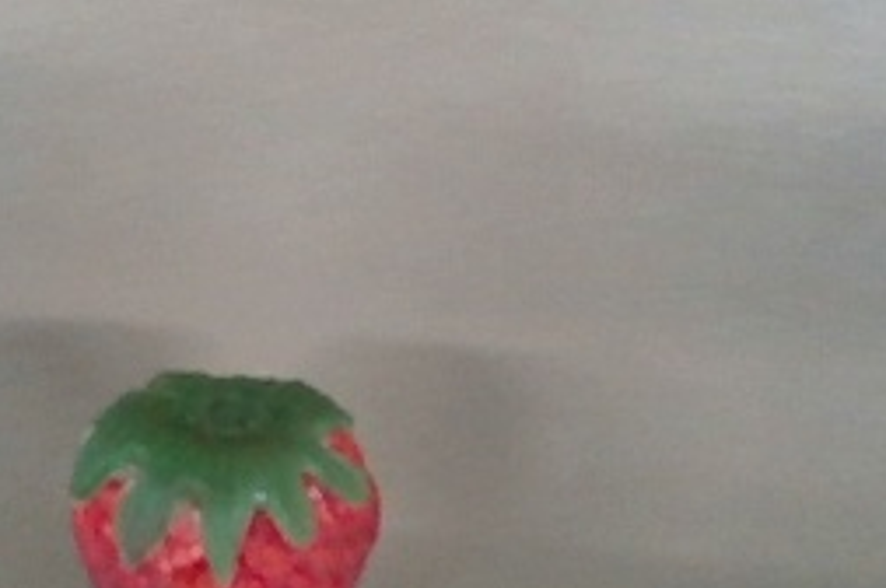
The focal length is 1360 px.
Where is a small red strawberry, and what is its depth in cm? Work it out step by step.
Pixel: (222, 519)
Endpoints: (96, 580), (361, 462)
Apparent size = sqrt((361 - 96)^2 + (580 - 462)^2) = 290 px
True size: about 3.0 cm
Depth = focal length * true size / apparent size = 1360 * 3.0 / 290 = 14.1 cm
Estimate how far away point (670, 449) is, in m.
0.20
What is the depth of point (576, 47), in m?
0.19
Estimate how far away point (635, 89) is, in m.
0.19
